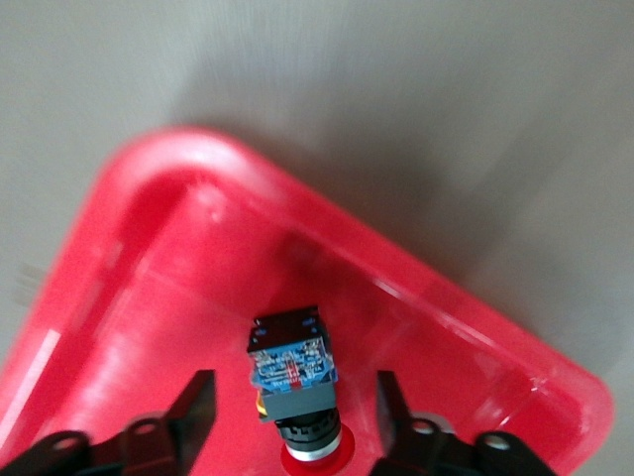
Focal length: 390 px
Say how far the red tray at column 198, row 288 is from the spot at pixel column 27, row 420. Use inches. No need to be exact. 4
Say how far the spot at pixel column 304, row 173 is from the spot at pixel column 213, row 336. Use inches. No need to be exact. 4
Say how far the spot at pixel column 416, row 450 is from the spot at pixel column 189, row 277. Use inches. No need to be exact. 5
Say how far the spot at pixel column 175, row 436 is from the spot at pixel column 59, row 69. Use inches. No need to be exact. 6
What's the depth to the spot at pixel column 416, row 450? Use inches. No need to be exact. 4
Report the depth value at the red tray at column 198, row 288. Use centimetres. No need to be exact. 18
